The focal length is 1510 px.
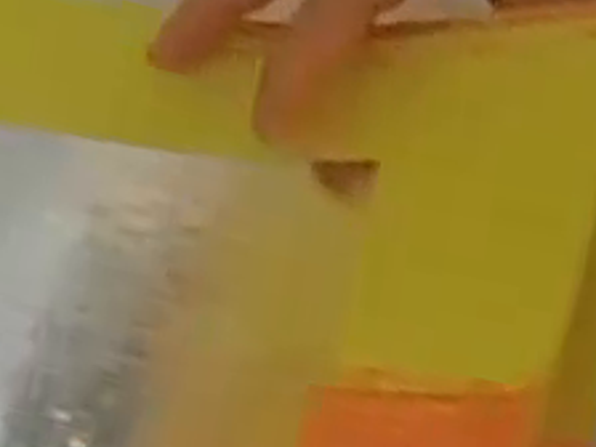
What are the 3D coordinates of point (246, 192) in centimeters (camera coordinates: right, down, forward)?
(-1.2, -0.7, 35.5)

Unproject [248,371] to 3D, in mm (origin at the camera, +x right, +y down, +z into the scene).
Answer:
(-11, 33, 343)

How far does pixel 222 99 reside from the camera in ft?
1.190

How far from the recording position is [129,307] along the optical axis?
357 millimetres

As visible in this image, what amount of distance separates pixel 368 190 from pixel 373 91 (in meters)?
0.023

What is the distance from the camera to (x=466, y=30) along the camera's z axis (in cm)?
33.8

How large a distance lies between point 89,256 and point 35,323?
0.020 m

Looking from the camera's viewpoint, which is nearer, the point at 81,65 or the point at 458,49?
the point at 458,49

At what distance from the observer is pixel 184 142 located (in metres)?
0.365

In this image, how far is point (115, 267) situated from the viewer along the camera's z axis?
0.361 m

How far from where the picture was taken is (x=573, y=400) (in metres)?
0.331

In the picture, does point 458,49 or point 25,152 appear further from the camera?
point 25,152

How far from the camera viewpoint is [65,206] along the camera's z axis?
0.368m

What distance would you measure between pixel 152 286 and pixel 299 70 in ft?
0.200

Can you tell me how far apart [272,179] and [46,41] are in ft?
0.231

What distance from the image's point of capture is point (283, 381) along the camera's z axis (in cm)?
33.7

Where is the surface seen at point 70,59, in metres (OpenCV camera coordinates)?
(-0.056, -0.040, 0.376)

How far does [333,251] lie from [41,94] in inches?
3.39

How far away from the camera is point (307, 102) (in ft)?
1.145
